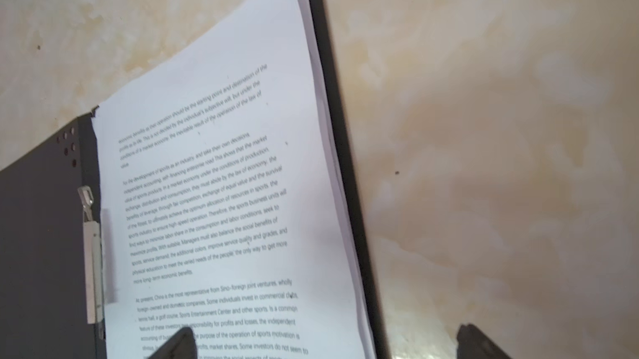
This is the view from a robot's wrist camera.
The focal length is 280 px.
Prompt: A gripper heading camera-right to come level with the metal clip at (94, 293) halts here. Which error is this, overshot or stopped short?
Response: Overshot.

Prompt: Pushed sideways the long way to the frame's border, which border does the metal clip hit, right or left?
Response: Right.

